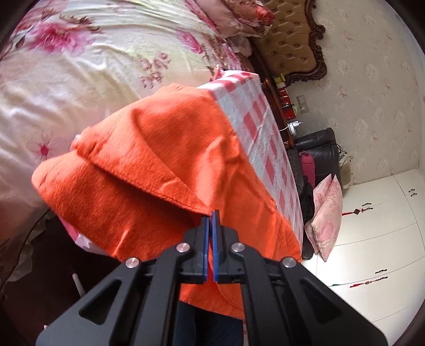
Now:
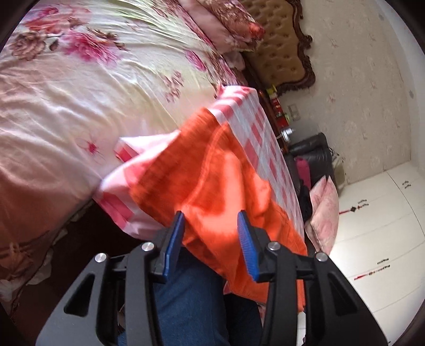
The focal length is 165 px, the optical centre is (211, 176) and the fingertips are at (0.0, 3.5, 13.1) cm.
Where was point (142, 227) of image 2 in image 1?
[92, 242]
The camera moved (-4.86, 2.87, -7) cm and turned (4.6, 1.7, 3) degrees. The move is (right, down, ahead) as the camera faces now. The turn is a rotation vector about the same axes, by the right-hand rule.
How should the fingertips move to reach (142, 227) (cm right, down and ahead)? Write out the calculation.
In image 1: (92, 242)
Lens distortion: too large to triangulate
Depth: about 21.5 cm
Right of the camera: about -10.0 cm
Down from the camera: about 7.4 cm
From the fingertips = (right, down, depth) - fingertips = (-10.0, 7.4, 21.5) - (0.0, 3.5, 13.1) = (-10.0, 3.9, 8.4) cm
Is that point where the fingertips would close? no
